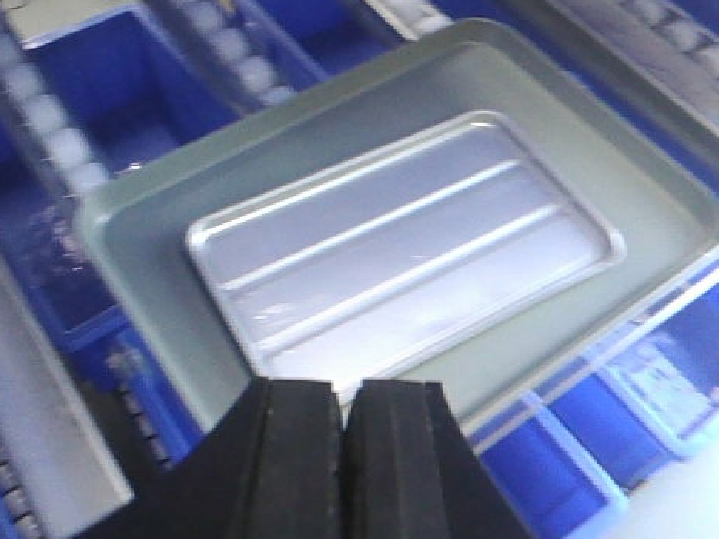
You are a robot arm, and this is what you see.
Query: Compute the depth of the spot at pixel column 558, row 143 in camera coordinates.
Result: ~51.9 centimetres
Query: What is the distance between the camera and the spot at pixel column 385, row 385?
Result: ~11.3 centimetres
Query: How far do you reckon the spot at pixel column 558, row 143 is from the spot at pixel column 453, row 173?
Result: ~7.7 centimetres
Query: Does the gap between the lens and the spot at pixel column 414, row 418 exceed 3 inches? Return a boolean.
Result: true
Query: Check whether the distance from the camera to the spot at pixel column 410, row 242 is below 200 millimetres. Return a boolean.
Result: false
